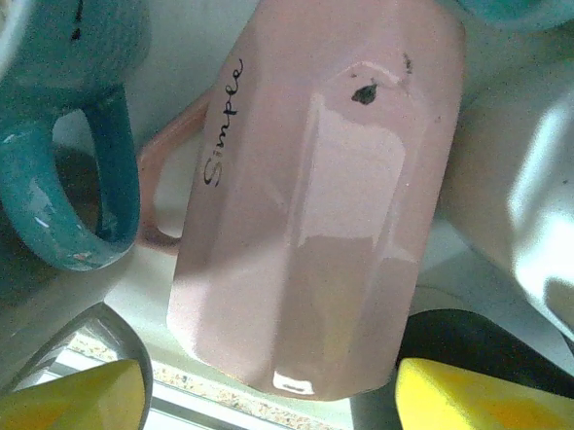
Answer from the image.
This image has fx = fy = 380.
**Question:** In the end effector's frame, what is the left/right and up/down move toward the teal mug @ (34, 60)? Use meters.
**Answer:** left 0.043, then up 0.071

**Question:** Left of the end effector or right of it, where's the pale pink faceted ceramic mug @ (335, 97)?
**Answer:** right

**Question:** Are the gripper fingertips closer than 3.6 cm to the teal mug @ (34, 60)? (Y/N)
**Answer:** N.

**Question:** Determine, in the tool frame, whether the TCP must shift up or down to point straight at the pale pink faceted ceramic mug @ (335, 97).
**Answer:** up

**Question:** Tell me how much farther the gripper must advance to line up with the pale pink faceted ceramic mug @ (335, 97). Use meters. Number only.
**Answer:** 0.020

